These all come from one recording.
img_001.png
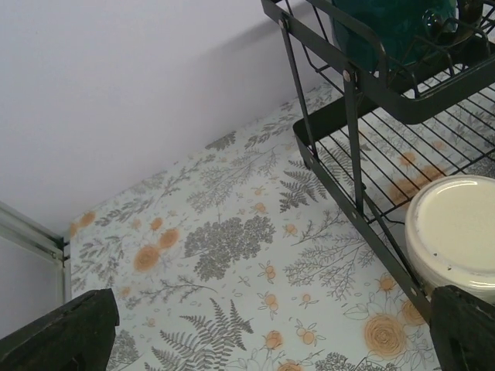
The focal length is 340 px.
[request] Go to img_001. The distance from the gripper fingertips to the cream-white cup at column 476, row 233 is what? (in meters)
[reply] 0.233
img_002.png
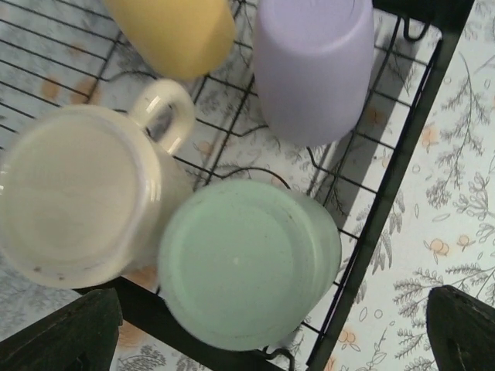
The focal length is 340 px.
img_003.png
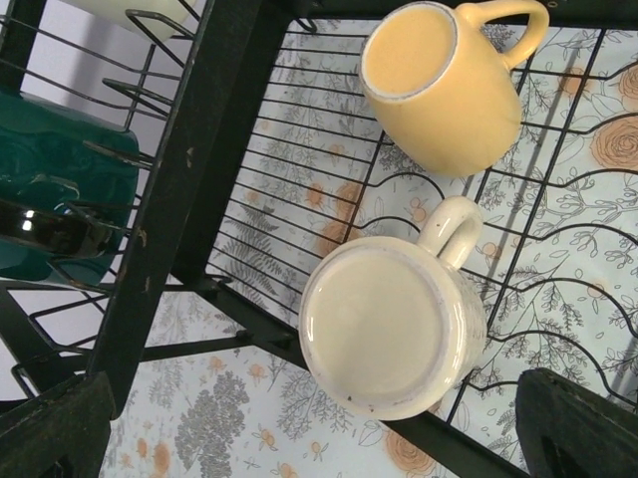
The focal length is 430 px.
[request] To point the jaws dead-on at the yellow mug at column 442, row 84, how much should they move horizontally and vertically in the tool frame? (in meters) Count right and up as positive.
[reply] +0.066, +0.050
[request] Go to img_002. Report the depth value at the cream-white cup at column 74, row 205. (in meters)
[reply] 0.178
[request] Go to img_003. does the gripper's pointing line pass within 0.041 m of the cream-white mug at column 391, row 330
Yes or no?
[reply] no
